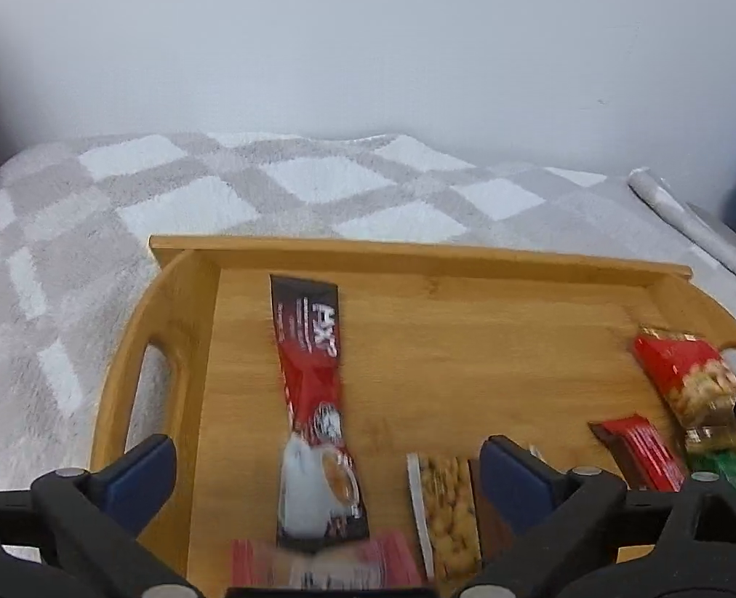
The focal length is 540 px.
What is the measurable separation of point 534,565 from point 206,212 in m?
0.354

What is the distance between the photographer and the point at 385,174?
472 mm

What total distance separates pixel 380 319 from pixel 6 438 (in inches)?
8.27

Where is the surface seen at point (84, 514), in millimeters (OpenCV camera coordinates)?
(-46, 35, 75)

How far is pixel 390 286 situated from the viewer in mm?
321

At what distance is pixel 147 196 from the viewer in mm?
392

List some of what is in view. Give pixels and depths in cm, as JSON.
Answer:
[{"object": "peanut bar", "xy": [449, 518], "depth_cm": 20.7}, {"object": "red-and-brown bar", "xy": [638, 452], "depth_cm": 23.2}, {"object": "bamboo tray", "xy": [409, 260], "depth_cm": 32.4}, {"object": "glossy red packet", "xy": [329, 569], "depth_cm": 17.1}, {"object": "long red-and-black coffee sachet", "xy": [310, 391], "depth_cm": 23.7}]

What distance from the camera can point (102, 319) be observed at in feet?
0.933

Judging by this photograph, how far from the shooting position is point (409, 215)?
1.355ft

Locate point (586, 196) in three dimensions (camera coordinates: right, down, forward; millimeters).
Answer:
(220, -103, 508)

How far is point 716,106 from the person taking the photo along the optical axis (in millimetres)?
543

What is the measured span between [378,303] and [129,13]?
1.267 feet

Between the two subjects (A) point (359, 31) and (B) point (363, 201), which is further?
(A) point (359, 31)

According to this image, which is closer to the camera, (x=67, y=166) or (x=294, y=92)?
(x=67, y=166)

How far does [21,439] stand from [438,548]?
20.2 cm

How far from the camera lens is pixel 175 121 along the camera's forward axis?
523 mm

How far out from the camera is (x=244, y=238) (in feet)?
1.021

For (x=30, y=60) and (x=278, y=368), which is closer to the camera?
(x=278, y=368)
